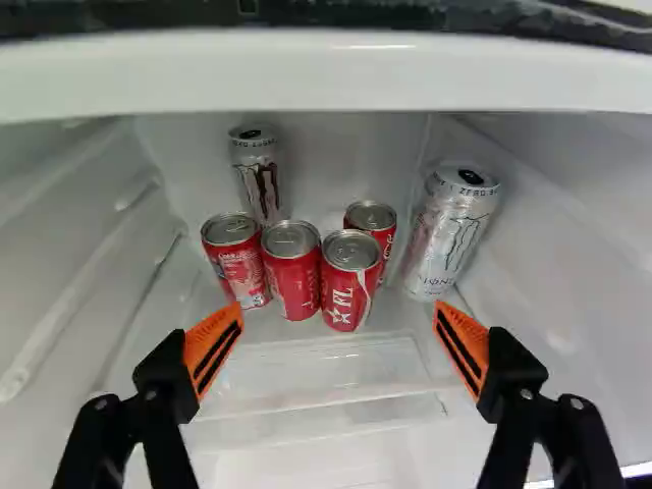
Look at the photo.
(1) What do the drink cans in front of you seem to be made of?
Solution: Thin metal, probably aluminium
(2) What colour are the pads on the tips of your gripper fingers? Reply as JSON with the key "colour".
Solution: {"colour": "orange"}
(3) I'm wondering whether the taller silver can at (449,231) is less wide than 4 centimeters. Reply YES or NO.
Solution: NO.
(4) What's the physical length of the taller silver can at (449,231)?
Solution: 15.2 centimeters.
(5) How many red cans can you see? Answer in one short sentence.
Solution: I can see four red cans.
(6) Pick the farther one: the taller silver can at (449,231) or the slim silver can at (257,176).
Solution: The slim silver can.
